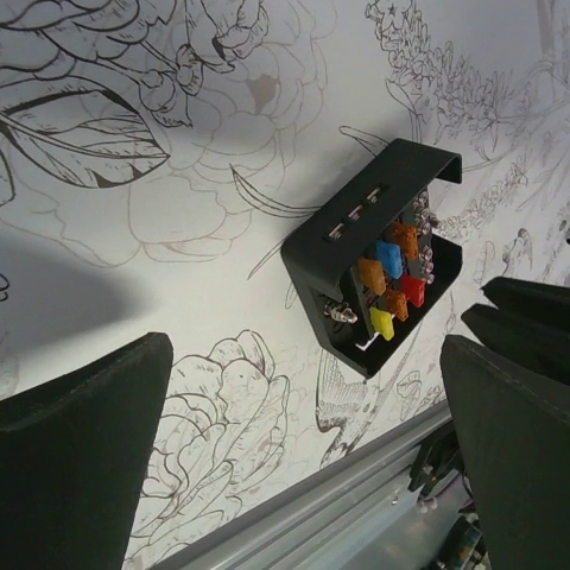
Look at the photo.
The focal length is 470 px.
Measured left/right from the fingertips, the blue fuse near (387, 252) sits 4.0cm to the right.
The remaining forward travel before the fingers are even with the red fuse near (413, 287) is 6.8cm.
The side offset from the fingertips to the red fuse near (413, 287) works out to 5.8cm to the right.
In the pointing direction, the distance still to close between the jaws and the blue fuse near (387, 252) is 5.8cm.
